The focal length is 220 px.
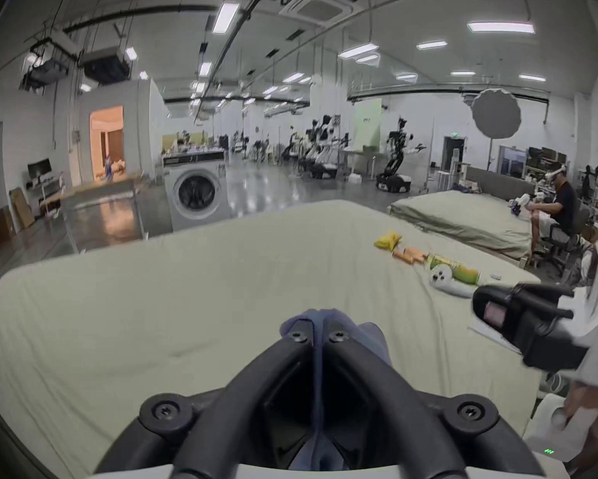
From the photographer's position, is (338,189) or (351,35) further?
(351,35)

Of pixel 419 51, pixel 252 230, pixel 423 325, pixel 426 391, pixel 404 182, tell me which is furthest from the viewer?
pixel 419 51

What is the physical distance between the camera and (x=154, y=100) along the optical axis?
483.7cm

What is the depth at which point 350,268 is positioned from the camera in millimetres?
621

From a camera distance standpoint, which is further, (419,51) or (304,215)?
(419,51)

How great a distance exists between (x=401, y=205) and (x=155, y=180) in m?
6.546

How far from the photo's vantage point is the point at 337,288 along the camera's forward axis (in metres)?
0.542

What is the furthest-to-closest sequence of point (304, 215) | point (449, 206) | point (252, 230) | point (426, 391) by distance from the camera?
point (449, 206) → point (304, 215) → point (252, 230) → point (426, 391)

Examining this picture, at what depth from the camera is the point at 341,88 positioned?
6.206 meters

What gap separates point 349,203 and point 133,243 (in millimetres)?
1129

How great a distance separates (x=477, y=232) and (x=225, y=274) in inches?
59.98

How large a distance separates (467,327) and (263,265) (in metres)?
0.563

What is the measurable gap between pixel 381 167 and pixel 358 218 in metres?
4.964

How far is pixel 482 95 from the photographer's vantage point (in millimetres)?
1898

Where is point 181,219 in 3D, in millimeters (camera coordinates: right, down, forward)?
(-1109, -177, 1880)

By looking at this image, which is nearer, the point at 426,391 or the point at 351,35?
the point at 426,391

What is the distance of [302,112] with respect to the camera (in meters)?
7.503

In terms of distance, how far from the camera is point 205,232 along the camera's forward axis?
84.1 cm

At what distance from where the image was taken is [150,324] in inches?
15.39

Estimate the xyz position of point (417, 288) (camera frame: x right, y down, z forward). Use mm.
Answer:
(314, 137, 520)

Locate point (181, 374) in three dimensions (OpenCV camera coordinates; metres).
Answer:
(-0.209, 0.236, 0.303)

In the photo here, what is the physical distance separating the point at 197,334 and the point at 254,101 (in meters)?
8.614

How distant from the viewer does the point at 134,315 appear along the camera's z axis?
1.326 feet
